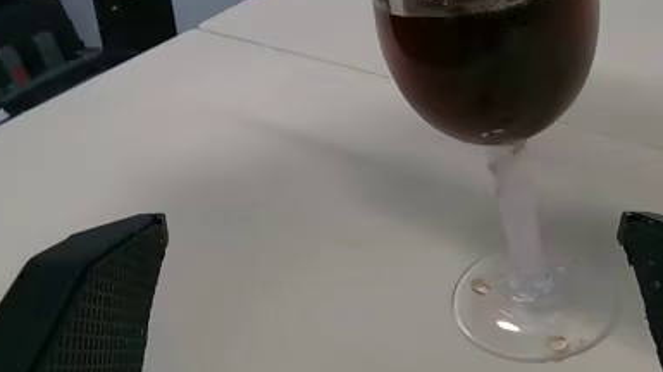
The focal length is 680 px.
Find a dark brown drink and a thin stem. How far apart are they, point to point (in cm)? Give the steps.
Dark brown drink: at (489, 54), depth ≈ 19.4 cm
Thin stem: at (515, 192), depth ≈ 24.0 cm
Difference in the image plane ≈ 4.5 cm
Depth difference = 24.0 − 19.4 = 4.6 cm
Straight-line distance = √(difference in the image plane² + depth difference²) = √(4.5² + 4.6²) = 6.4 cm
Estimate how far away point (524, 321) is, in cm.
27.2
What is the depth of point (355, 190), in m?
0.384
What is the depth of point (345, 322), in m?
0.299
